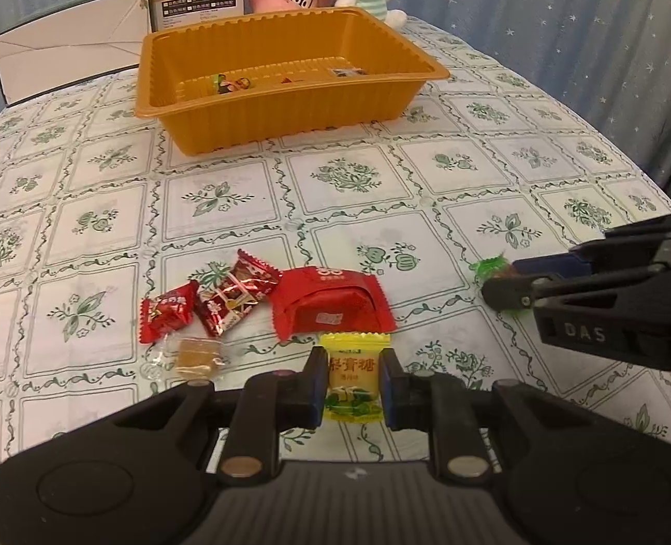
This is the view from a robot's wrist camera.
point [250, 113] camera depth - 28.6 centimetres
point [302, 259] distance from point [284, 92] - 13.3 centimetres
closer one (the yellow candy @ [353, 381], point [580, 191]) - the yellow candy @ [353, 381]
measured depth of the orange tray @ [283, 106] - 29.2 centimetres
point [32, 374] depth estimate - 17.3 centimetres
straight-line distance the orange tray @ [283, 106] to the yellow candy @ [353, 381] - 23.4 centimetres
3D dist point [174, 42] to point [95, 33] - 17.8 centimetres
